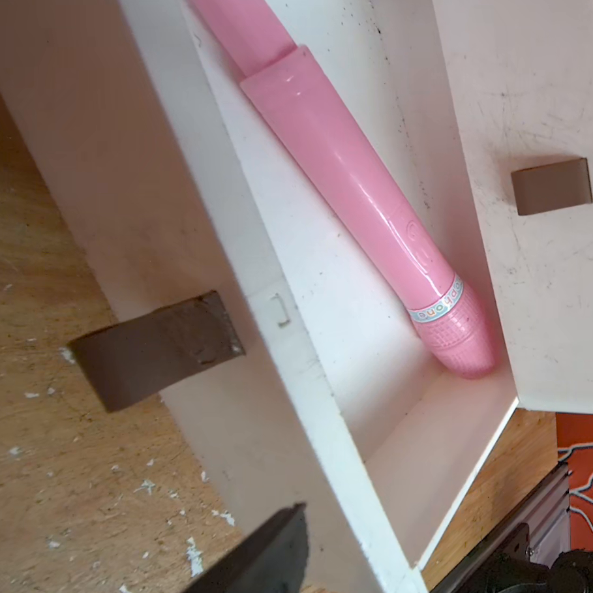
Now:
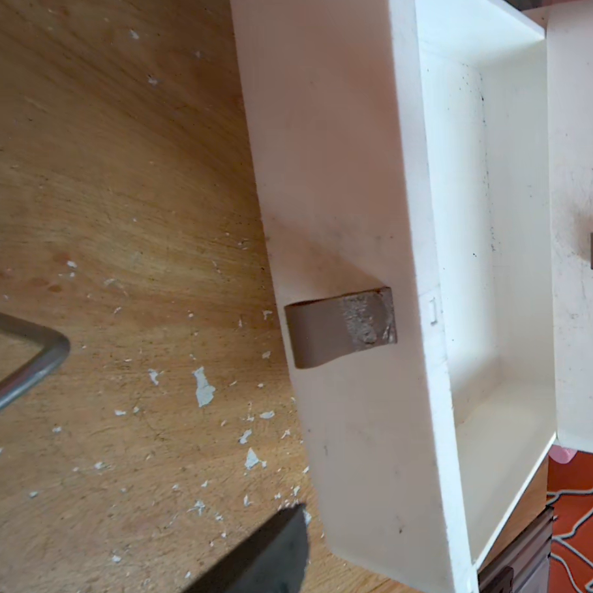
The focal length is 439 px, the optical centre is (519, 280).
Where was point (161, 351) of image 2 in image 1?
[72, 328]
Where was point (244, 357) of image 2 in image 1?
hidden
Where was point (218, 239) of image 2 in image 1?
hidden
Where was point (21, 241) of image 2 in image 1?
out of view
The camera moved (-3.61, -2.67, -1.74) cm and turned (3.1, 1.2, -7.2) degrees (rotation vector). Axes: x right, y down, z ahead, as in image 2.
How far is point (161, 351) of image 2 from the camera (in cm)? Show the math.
In image 1: (72, 328)
Lens distortion: small
Without the rotation = (72, 328) rotated by (-3.1, -1.2, 7.2) degrees = (47, 295)
Disparity in x = 47 − 161 = -114 px
Pixels from centre = 47 − 519 = -472 px
Depth = (focal length × move right − pixels from centre × move ahead) / disparity = (439 × (-3.61) − (-472) × (-1.74)) / (-114) = (-1584.79 − 821.28) / (-114) = -2406.07 / (-114) = 21.1 cm
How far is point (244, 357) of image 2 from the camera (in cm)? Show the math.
In image 1: hidden, so can't triangulate
Depth ≈ 24.9 cm
